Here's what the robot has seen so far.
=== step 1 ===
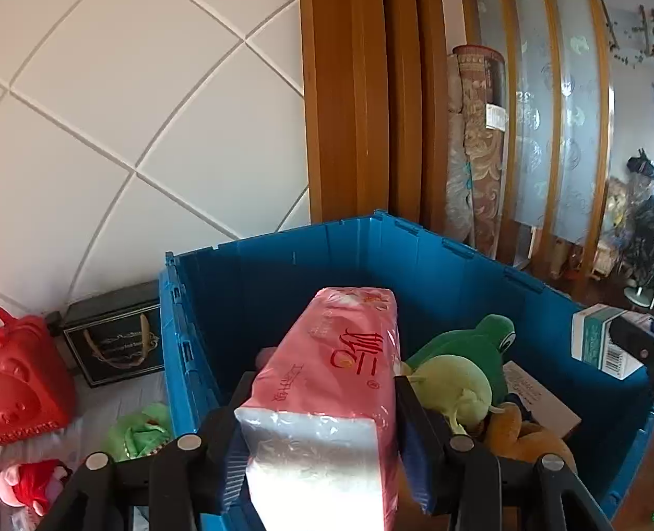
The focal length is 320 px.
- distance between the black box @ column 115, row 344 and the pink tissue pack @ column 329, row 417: 26.3 in
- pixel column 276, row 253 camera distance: 21.4 in
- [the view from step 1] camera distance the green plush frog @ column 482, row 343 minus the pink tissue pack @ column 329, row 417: 6.9 in
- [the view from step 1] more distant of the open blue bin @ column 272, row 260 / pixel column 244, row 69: pixel column 244, row 69
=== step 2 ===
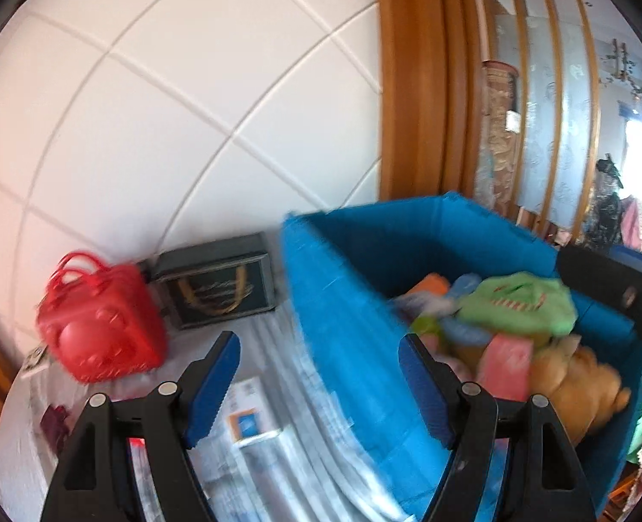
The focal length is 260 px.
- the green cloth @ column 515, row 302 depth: 11.5 in
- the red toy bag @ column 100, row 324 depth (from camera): 14.0 in
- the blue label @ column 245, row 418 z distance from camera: 15.3 in
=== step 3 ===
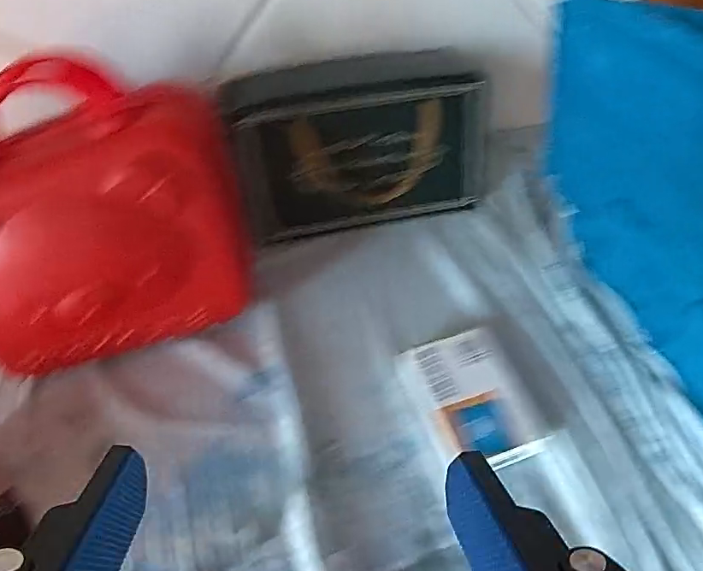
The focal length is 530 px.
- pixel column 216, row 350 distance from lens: 19.6 in
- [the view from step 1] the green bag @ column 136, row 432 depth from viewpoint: 17.1 in
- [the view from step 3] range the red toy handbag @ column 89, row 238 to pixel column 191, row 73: 11.4 in
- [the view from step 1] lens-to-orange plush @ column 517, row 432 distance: 7.0 in
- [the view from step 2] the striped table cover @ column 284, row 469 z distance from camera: 12.8 in
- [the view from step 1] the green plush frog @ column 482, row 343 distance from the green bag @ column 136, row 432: 21.8 in
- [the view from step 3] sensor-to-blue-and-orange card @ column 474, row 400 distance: 16.2 in
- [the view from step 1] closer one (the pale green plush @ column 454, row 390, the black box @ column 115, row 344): the pale green plush
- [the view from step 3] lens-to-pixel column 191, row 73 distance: 22.5 in
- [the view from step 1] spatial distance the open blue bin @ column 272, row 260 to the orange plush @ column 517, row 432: 17.8 in
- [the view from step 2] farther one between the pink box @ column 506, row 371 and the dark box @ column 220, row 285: the dark box
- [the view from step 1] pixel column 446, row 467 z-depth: 2.6 in
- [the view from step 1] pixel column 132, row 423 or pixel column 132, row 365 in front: pixel column 132, row 423
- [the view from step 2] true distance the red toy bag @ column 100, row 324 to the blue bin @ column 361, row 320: 18.6 in
